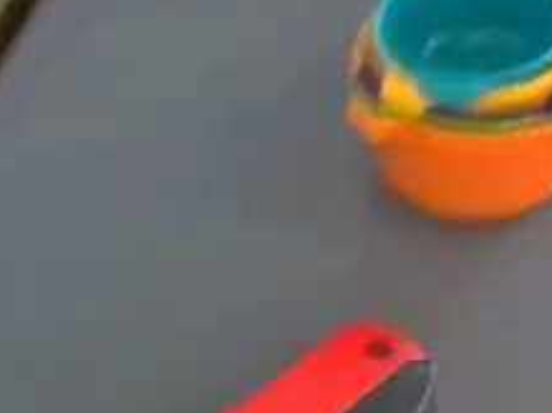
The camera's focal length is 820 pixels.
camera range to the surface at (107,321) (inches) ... 11.9
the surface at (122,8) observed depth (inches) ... 16.3
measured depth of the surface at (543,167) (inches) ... 10.8
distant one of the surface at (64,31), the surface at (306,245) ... surface at (64,31)
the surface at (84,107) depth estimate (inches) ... 14.8
